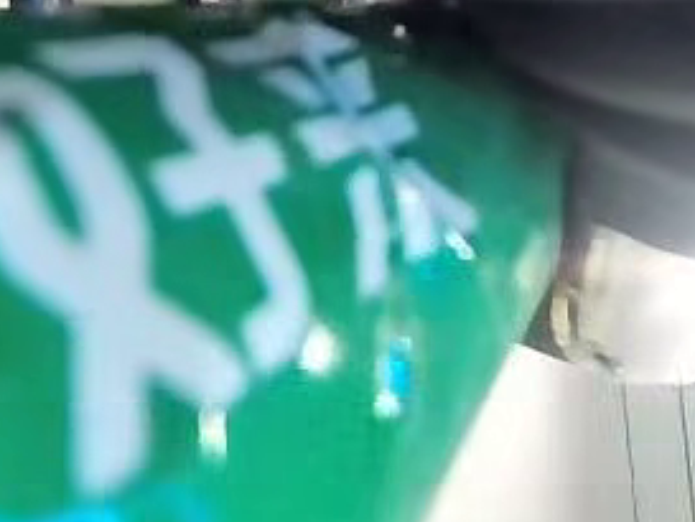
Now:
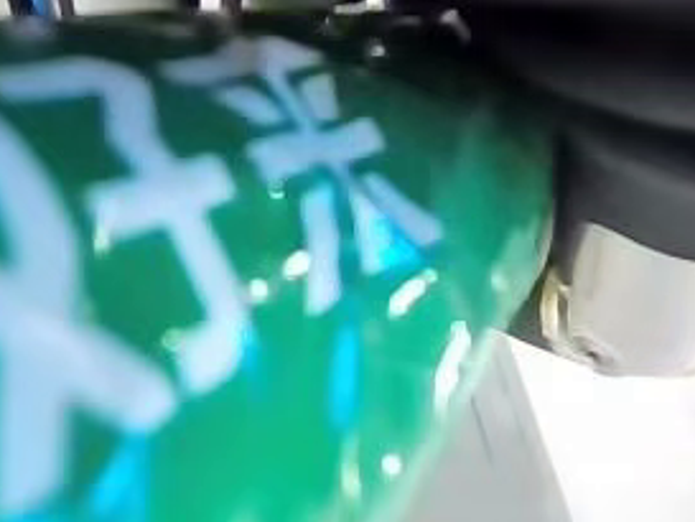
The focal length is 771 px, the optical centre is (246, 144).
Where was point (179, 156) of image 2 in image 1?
moved
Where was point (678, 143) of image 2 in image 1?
on the gripper
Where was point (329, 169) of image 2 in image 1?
moved
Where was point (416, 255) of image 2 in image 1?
moved
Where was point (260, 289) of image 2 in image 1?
moved
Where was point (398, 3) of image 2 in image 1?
on the gripper
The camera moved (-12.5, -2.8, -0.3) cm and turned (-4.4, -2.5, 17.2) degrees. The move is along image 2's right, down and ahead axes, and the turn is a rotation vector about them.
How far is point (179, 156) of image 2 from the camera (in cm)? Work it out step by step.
Match in image 1: it moved, so can't triangulate
Estimated depth ≈ 5.5 cm
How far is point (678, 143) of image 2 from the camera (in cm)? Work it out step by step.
Match in image 1: it moves with the camera, so can't triangulate
Estimated depth ≈ 6.8 cm
